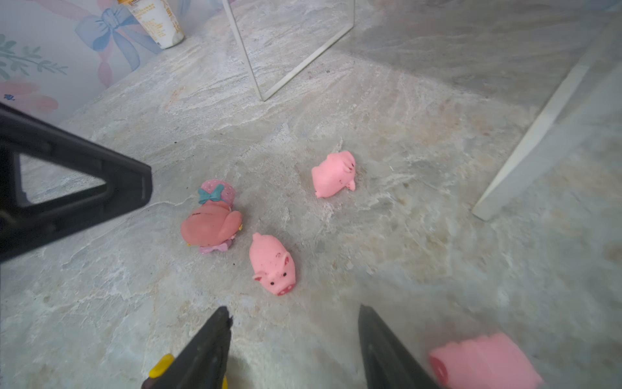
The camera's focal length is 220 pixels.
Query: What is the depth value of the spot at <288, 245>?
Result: about 202 mm
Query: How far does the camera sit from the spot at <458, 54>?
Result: about 274 mm
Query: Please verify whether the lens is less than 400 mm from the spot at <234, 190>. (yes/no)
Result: yes
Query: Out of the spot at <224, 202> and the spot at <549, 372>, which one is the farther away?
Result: the spot at <224, 202>
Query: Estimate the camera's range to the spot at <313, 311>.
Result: about 171 mm
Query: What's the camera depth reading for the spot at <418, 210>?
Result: about 191 mm
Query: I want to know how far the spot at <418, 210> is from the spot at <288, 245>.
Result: about 119 mm
